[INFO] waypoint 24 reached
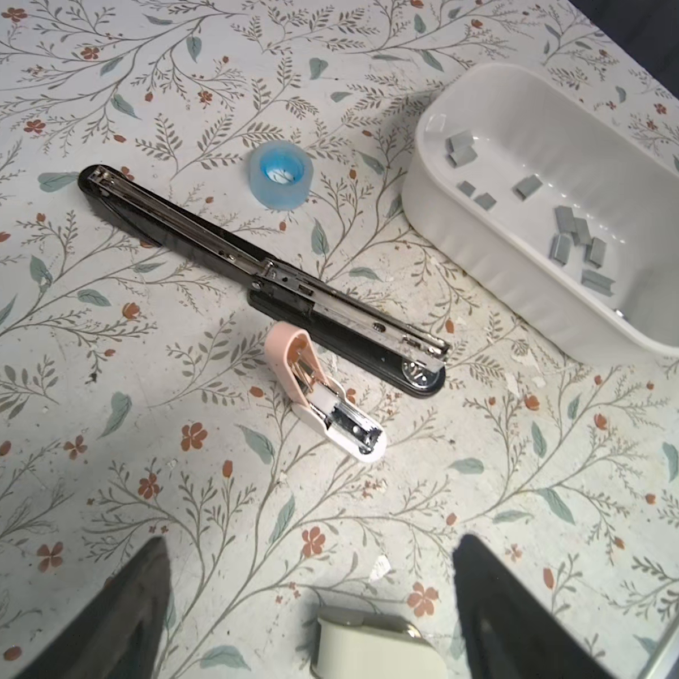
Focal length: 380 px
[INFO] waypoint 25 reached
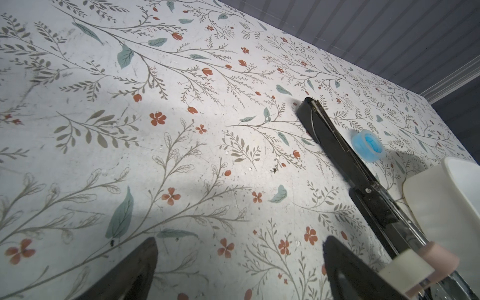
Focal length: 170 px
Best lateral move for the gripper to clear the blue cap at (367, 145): left.
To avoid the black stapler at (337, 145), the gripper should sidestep left.
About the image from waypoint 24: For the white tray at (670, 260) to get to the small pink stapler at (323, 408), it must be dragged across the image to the left.
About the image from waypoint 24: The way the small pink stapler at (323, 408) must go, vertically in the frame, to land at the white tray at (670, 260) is up.
